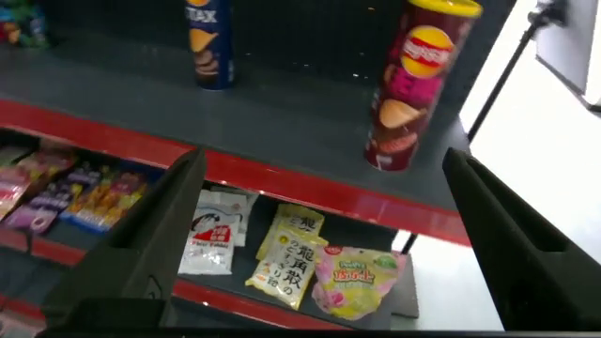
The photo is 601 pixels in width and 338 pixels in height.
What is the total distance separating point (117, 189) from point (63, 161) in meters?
0.243

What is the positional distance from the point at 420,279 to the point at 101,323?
1484 millimetres

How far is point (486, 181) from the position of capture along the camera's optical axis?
10.5cm

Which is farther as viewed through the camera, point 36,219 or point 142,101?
point 36,219

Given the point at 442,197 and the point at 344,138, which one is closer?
the point at 442,197

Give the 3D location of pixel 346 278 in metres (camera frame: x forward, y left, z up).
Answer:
(0.609, -0.088, -0.212)

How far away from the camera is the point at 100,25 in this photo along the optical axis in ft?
2.210

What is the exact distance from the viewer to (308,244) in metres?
0.770

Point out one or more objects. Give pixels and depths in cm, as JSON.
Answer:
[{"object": "maroon can", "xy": [412, 89], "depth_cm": 32.9}, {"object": "blue can", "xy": [208, 42], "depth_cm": 47.1}]

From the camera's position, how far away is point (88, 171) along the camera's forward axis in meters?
0.897

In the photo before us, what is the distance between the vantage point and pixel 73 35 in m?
0.656

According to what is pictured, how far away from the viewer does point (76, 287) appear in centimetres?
6.7

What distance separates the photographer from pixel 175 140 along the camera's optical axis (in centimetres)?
41.4

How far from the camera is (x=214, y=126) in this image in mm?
447

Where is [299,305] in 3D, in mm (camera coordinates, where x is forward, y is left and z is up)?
(677, 6, -295)

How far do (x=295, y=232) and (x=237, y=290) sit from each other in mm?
196

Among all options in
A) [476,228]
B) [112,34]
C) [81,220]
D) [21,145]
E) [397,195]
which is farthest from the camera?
[21,145]

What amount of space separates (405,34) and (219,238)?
0.594 m
